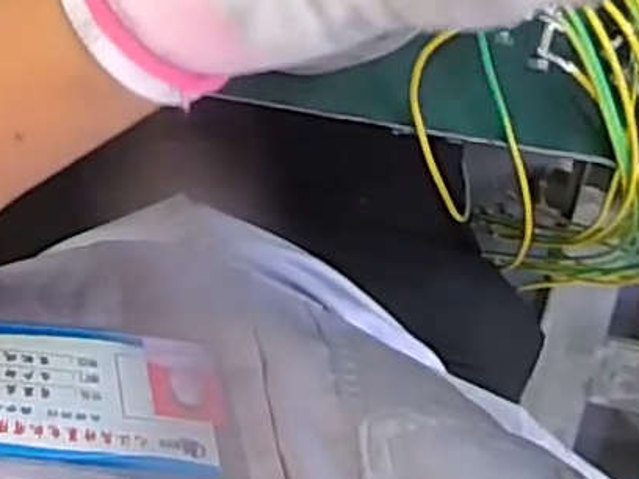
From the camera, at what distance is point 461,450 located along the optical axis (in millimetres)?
266

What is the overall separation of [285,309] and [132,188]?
171 millimetres

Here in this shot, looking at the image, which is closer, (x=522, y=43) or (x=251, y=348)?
(x=251, y=348)

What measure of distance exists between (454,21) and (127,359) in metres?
0.171

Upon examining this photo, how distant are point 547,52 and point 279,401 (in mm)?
195

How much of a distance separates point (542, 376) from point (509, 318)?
68.0 centimetres

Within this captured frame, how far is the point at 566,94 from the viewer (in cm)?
40.5

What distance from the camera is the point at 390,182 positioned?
1.785 ft

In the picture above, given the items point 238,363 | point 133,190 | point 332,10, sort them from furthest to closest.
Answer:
1. point 133,190
2. point 238,363
3. point 332,10

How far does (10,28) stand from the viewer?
207mm

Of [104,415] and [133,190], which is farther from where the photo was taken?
[133,190]

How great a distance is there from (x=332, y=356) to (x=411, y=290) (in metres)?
0.226

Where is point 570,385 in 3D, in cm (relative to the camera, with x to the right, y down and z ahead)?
(29.7, 17.5, 119.1)

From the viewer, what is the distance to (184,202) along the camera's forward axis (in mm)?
491

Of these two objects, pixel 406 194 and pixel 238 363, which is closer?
pixel 238 363

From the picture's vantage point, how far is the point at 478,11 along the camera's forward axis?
173mm

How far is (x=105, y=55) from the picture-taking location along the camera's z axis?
0.660 feet

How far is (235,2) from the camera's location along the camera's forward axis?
18.0cm

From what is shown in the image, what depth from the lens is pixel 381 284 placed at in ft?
1.722

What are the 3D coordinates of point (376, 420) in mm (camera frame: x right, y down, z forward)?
(15, 52, 274)

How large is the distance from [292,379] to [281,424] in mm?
17

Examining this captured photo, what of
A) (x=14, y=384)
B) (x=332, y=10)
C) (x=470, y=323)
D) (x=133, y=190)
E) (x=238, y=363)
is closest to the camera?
(x=332, y=10)

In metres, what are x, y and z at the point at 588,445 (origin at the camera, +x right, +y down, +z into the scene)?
(0.321, 0.251, 1.218)
